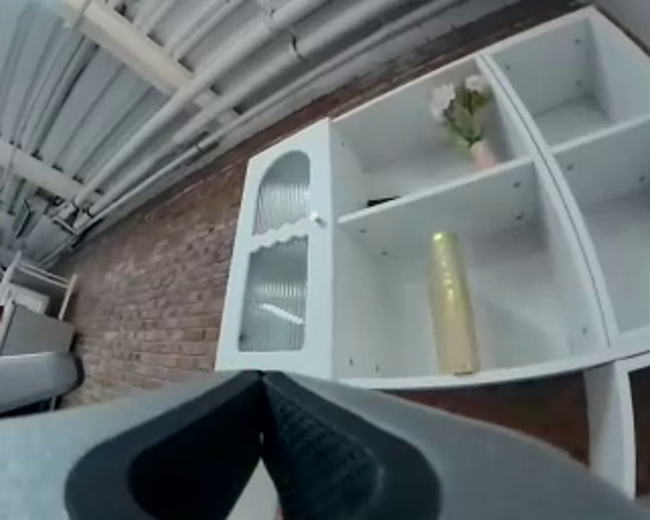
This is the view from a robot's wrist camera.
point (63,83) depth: 5.0 ft
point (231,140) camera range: 5.7 ft
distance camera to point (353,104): 4.3 ft
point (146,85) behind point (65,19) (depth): 2.4 ft
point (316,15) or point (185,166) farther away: point (185,166)
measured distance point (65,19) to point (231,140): 4.1 ft
